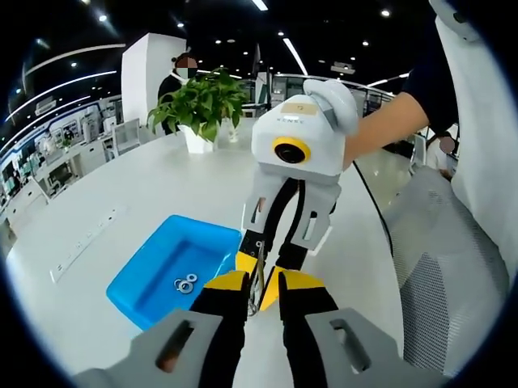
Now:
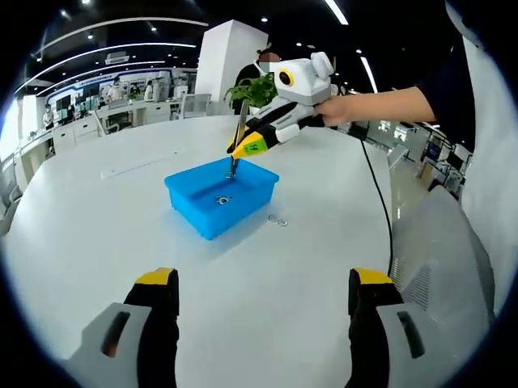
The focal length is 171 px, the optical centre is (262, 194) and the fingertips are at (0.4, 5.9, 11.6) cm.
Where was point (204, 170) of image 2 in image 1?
[149, 248]
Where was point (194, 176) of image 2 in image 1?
[139, 264]
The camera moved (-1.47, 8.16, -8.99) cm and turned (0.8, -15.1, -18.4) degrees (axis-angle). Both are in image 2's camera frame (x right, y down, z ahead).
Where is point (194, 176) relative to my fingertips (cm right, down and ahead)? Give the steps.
In image 1: (139, 264)
Lens distortion: too large to triangulate
Depth ~ 29.0 cm
Right of the camera ~ -12.2 cm
Down from the camera ~ -3.3 cm
From the fingertips = (right, down, depth) - fingertips = (-12.2, -3.3, 29.0) - (0.4, 5.9, 11.6) = (-12.6, -9.2, 17.4) cm
Between the fingers? no
